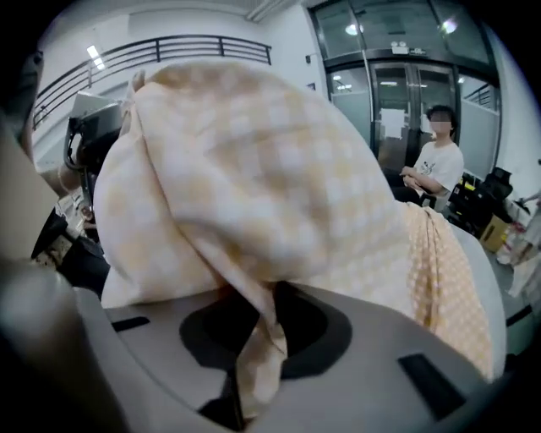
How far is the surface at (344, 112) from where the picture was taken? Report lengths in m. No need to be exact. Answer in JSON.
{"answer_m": 1.97}

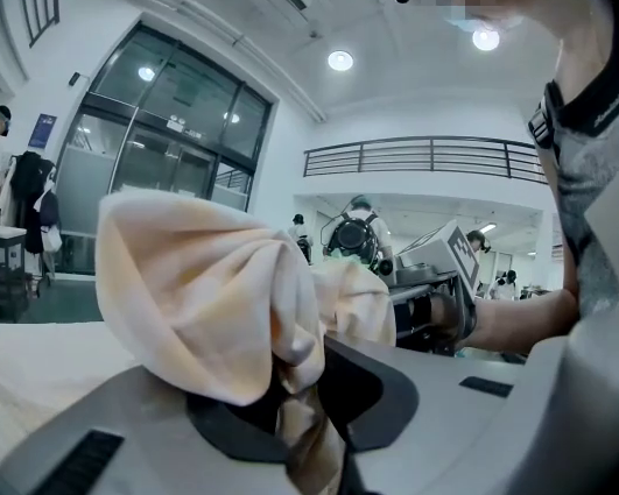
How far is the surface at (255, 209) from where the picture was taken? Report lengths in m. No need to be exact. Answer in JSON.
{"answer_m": 3.48}

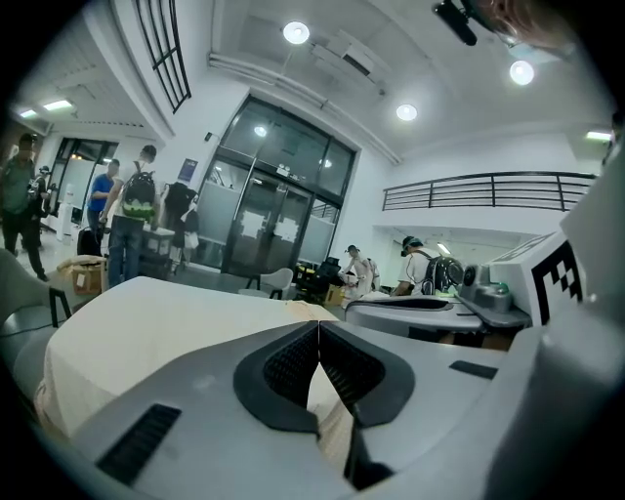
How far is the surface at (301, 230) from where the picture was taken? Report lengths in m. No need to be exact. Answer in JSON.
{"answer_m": 3.58}

